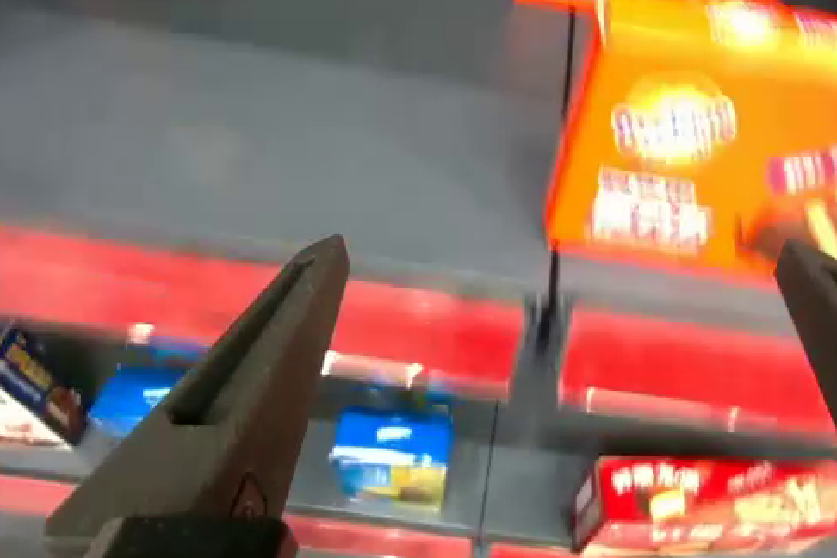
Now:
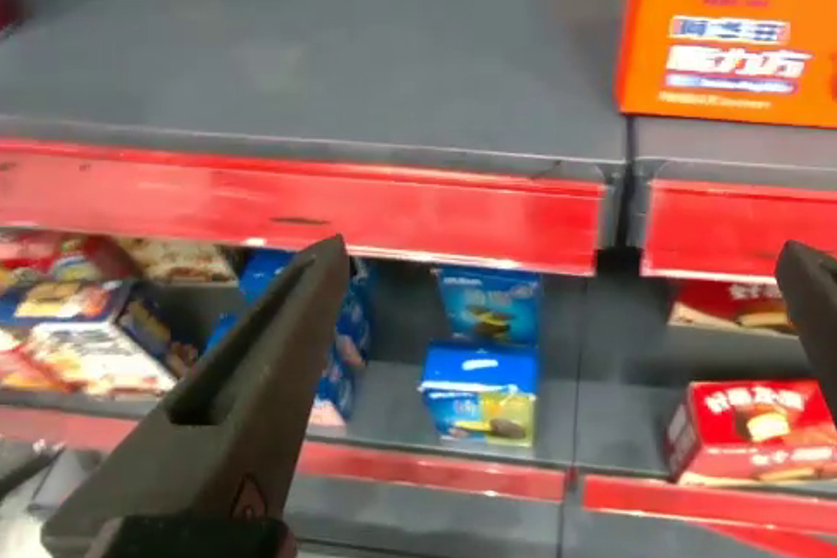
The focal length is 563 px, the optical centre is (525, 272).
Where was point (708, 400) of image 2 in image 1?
[614, 475]
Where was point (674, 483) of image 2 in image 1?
[578, 553]
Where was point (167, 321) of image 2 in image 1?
[51, 366]
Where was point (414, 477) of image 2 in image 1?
[312, 540]
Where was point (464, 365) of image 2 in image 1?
[378, 432]
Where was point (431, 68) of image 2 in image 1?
[369, 170]
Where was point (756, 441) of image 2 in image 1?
[656, 518]
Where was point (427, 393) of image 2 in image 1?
[338, 460]
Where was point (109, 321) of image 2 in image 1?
out of view
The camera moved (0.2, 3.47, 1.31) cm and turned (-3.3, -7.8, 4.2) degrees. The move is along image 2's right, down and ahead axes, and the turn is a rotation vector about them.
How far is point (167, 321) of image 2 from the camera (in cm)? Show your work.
Match in image 1: (51, 366)
Lens distortion: small
Without the rotation = (51, 366) rotated by (3.3, 7.8, -4.2) degrees = (178, 354)
Disparity in y = 354 − 321 = 33 px
Pixels from centre = 354 − 272 = 82 px
Depth = (focal length × move down − pixels from centre × move ahead) ÷ disparity = (563 × 3.47 − 82 × 1.31) ÷ 33 = (1953.61 − 107.42) ÷ 33 = 1846.19 ÷ 33 = 55.9 cm
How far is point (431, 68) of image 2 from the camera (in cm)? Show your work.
Match in image 1: (369, 170)
Lens distortion: small
Without the rotation = (369, 170) rotated by (3.3, 7.8, -4.2) degrees = (440, 148)
Disparity in y = 148 − 68 = 80 px
Pixels from centre = 148 − 272 = -124 px
Depth = (focal length × move down − pixels from centre × move ahead) ÷ disparity = (563 × 3.47 − (-124) × 1.31) ÷ 80 = (1953.61 − (-162.44)) ÷ 80 = 2116.05 ÷ 80 = 26.5 cm
